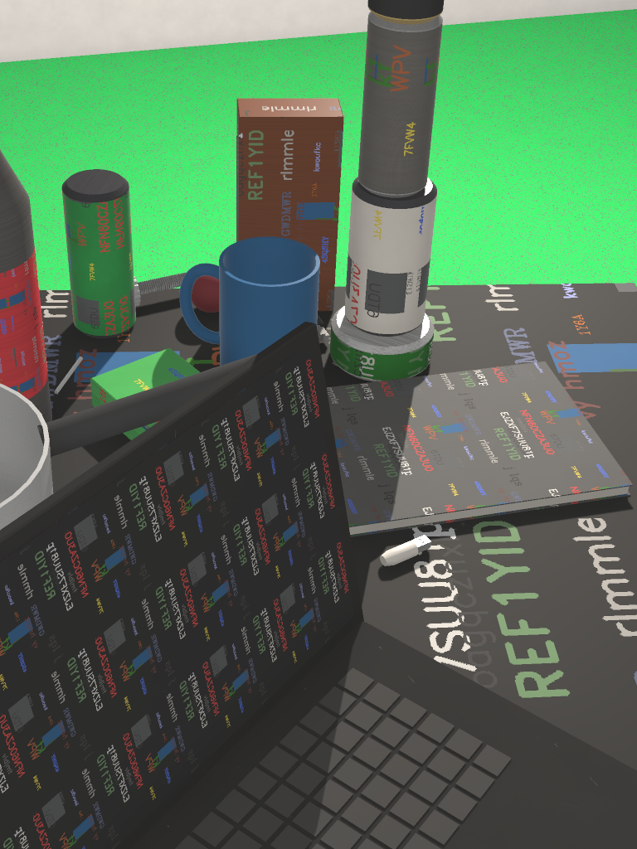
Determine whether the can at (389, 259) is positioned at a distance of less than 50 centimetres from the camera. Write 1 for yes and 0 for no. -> 0
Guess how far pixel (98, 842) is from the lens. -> Approximately 66.0 centimetres
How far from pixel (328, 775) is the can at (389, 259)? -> Approximately 42.9 centimetres
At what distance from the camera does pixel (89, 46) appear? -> Approximately 403.0 centimetres
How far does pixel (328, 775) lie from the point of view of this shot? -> Approximately 72.5 centimetres
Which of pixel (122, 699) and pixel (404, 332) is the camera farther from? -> Pixel (404, 332)
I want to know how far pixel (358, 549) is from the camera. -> Approximately 89.5 centimetres
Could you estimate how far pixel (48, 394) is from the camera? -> Approximately 98.0 centimetres
